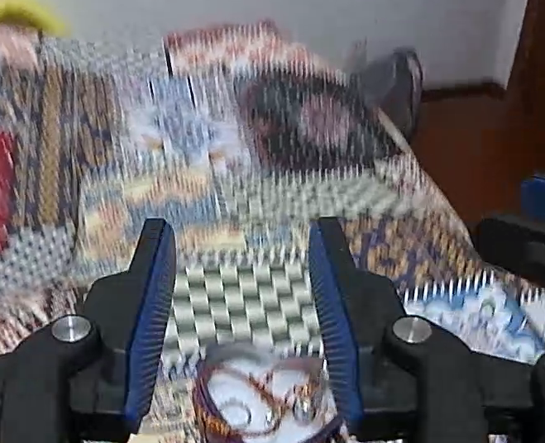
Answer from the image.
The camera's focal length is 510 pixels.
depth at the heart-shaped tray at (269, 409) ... 32.1 cm
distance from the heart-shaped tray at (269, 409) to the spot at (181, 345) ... 9.2 cm
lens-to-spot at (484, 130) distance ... 206.2 cm
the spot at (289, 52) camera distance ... 90.4 cm
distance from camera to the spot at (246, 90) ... 83.8 cm
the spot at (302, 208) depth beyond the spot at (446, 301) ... 11.2 cm
